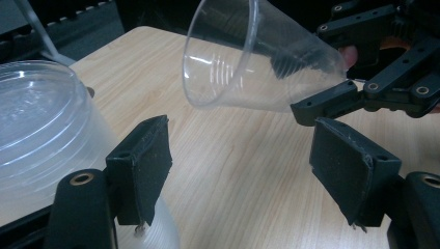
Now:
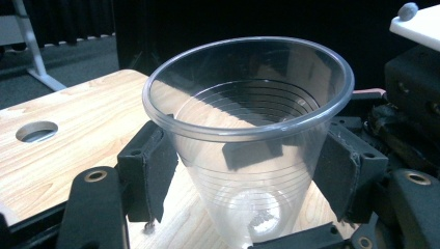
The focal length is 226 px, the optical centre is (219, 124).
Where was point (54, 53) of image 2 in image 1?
[59, 31]
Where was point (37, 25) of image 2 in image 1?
[36, 4]
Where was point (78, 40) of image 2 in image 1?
[77, 13]
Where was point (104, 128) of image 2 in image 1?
[135, 84]
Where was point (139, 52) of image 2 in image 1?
[142, 13]
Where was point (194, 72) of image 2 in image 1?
out of view
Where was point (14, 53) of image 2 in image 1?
[22, 38]
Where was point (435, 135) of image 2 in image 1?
out of view
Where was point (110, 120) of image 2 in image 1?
[139, 77]
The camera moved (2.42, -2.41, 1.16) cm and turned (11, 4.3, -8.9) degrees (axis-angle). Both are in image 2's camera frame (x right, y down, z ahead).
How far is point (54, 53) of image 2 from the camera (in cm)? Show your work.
In image 1: (59, 31)
Lens distortion: small
With the camera's turn undone = (59, 31) rotated by (-11, -4.3, 8.9) degrees = (58, 51)
Shift in x = 58 - 54 = 4 px, too small to triangulate
Depth by eye ~ 182.5 cm
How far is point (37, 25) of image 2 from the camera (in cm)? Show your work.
In image 1: (36, 4)
Lens distortion: small
With the camera's turn undone = (36, 4) rotated by (-11, -4.3, 8.9) degrees = (42, 23)
Shift in x = 42 - 37 = 5 px, too small to triangulate
Depth by eye ~ 173.9 cm
